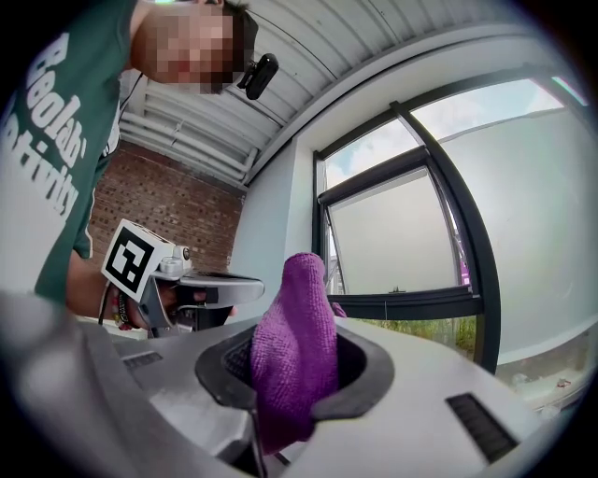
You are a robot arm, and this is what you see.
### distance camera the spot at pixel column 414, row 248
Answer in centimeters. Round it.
72 cm

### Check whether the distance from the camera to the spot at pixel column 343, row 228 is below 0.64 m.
no

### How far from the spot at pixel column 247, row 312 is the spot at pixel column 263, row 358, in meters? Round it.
1.05 m

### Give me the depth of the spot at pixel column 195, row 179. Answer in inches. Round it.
56 in

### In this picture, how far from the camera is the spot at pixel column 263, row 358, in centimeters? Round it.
6 cm

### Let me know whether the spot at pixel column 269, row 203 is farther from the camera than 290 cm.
no

